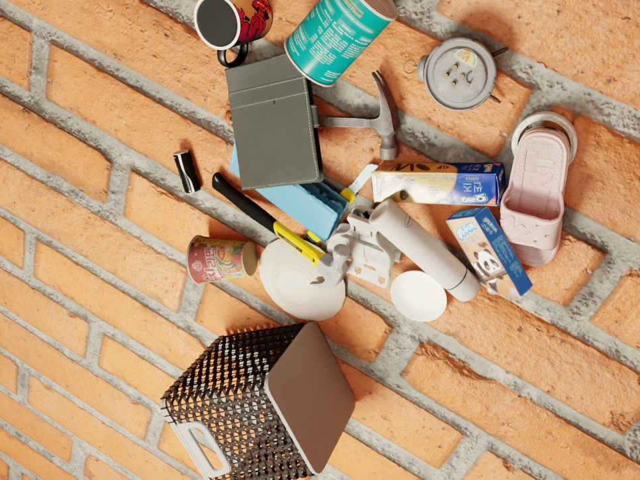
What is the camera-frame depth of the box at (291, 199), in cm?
109.2
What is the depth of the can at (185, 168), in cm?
117.3
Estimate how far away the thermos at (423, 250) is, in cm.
101.0
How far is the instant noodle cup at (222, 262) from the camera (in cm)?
119.9
